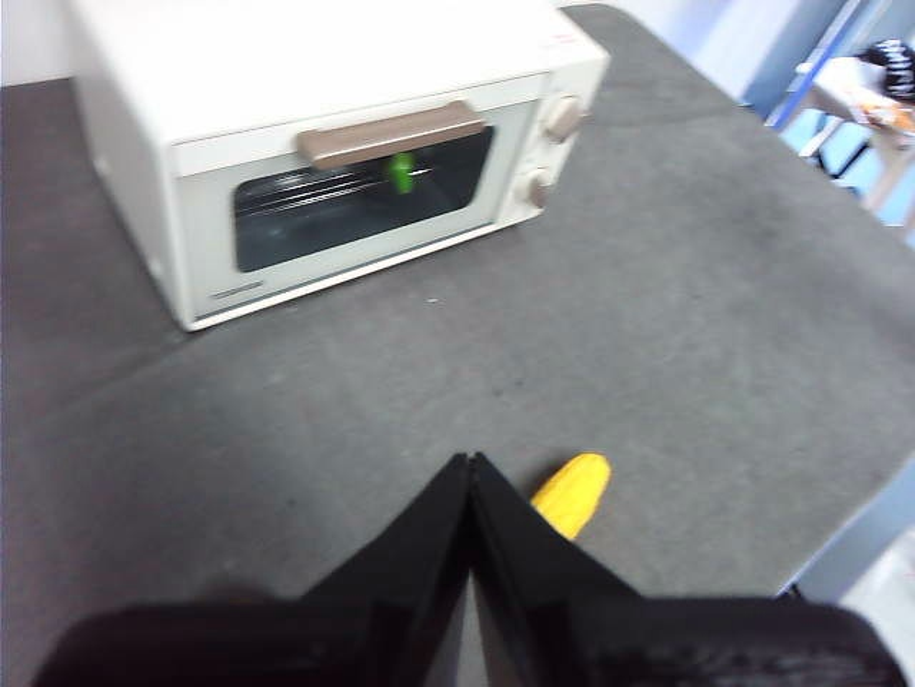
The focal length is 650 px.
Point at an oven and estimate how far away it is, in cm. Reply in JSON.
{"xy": [328, 145], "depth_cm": 40.7}
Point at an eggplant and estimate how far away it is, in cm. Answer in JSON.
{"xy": [402, 173], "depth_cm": 51.7}
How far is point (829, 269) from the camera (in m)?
0.783
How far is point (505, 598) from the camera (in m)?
0.085
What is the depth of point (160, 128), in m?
0.365
